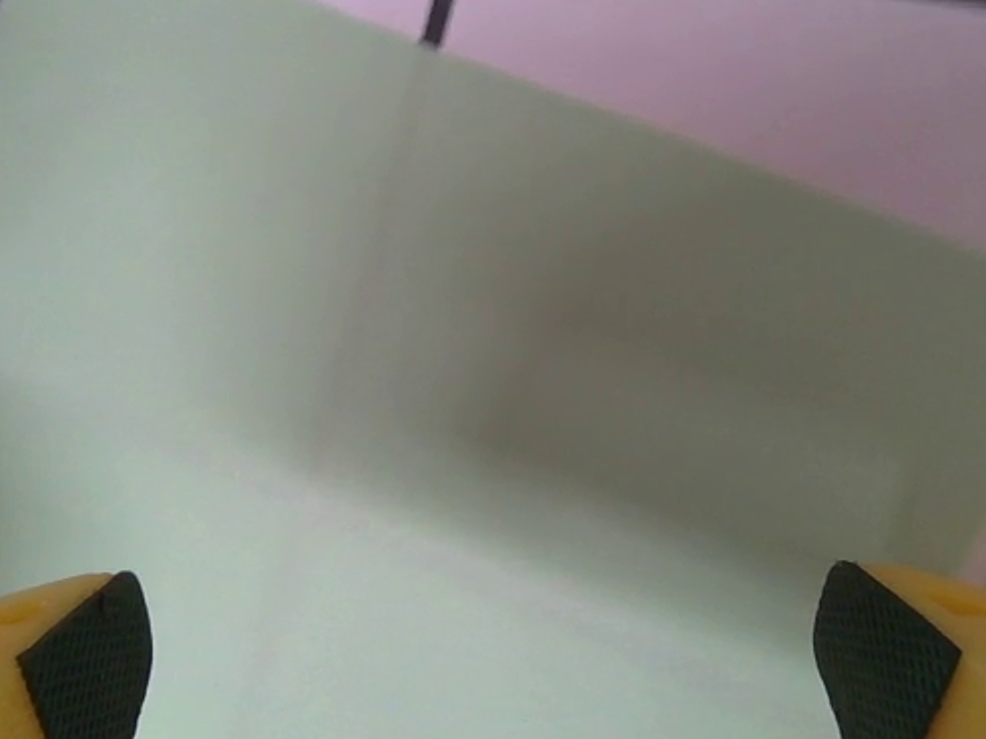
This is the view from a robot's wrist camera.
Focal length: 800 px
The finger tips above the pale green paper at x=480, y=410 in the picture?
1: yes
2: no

2

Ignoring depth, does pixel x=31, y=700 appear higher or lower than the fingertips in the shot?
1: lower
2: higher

1

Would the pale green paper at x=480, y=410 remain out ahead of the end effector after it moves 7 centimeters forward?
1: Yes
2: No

2

